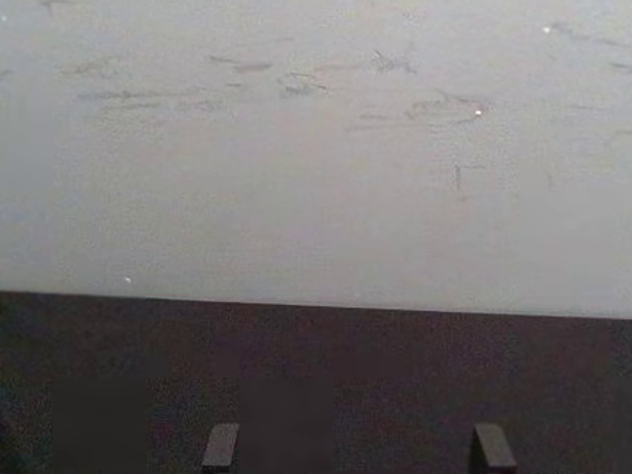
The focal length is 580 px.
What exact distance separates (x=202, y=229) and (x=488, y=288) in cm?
22.3

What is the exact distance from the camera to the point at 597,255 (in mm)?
415

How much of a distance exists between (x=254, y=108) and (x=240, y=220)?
0.086 meters

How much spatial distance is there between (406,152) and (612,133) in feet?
0.444

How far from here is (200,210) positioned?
43.1 centimetres

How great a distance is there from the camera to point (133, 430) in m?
0.332

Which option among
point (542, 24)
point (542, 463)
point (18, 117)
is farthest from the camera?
point (18, 117)

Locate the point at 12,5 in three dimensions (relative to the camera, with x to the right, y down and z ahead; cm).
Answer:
(-19.6, -15.0, 38.0)

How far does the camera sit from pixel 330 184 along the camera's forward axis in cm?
41.2

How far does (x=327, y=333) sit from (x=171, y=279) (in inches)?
5.41

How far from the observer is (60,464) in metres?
0.310

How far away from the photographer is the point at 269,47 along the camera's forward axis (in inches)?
14.76

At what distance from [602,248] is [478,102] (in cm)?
14.5

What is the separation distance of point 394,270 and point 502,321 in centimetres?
8.8

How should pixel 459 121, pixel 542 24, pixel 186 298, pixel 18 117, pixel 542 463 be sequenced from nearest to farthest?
pixel 542 463 < pixel 542 24 < pixel 459 121 < pixel 18 117 < pixel 186 298

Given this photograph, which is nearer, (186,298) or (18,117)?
(18,117)

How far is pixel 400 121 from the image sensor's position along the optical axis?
1.271ft

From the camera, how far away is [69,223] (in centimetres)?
44.8

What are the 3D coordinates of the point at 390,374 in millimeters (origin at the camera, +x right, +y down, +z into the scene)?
(49, 90, 373)

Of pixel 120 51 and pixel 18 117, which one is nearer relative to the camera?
pixel 120 51

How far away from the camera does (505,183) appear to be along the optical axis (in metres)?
0.398

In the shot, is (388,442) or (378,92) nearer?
(388,442)

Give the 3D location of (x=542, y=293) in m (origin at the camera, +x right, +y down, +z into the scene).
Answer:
(0.174, 0.044, 0.434)
